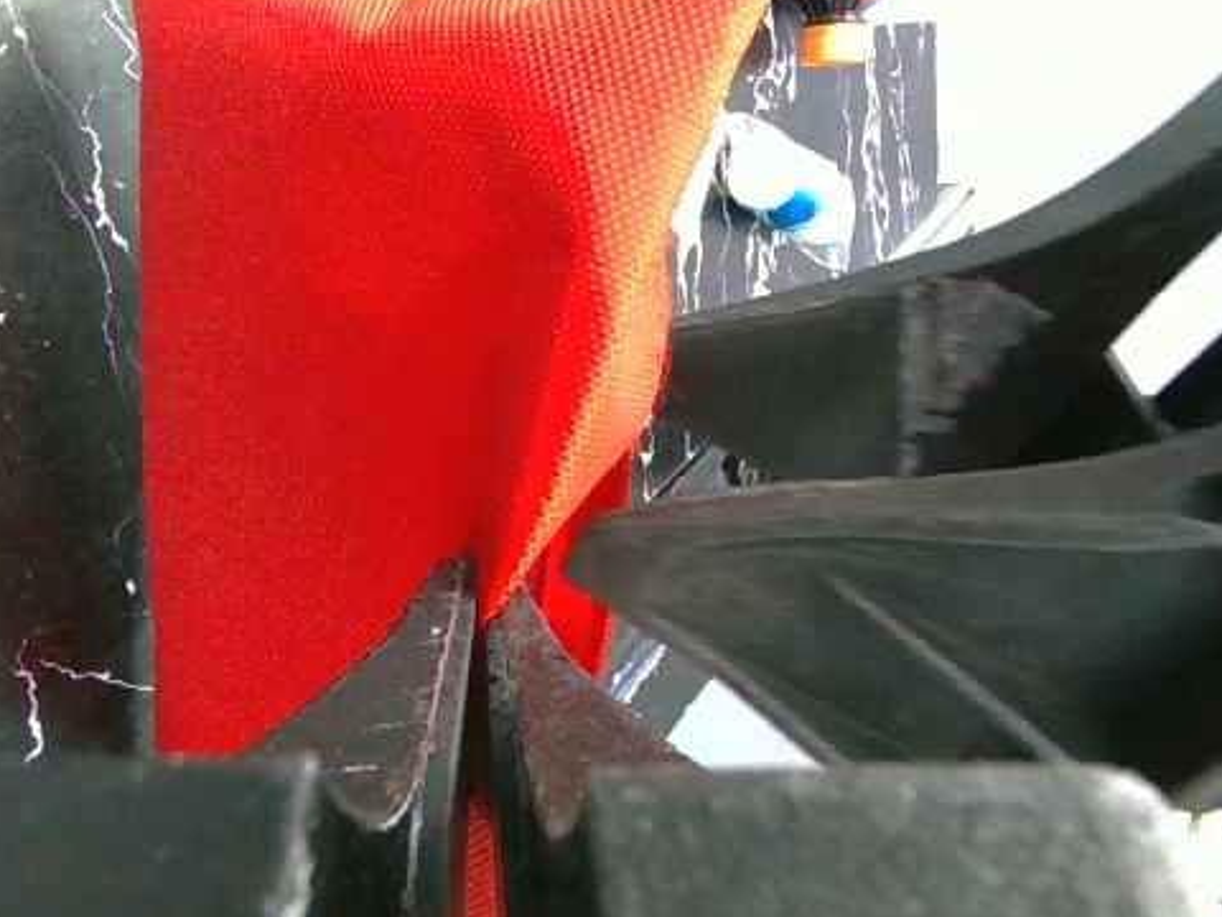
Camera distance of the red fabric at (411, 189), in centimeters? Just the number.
13.2

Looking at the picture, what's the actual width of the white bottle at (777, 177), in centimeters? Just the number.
3.6

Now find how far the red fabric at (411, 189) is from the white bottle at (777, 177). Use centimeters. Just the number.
34.9

